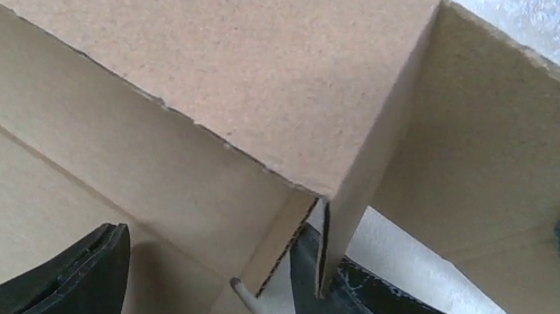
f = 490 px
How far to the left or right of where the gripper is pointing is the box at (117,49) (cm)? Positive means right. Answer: -1.1
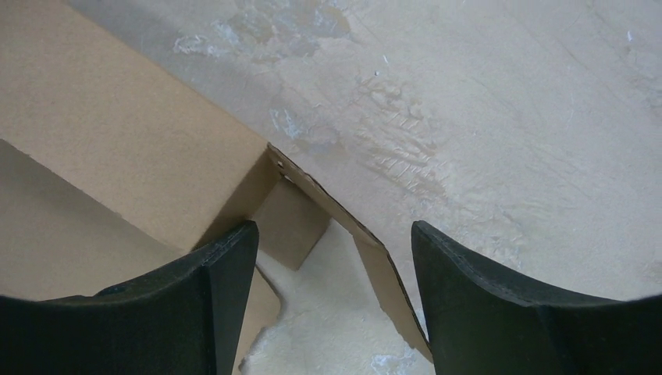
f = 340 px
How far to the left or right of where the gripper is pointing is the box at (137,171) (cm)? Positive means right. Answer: -6.6
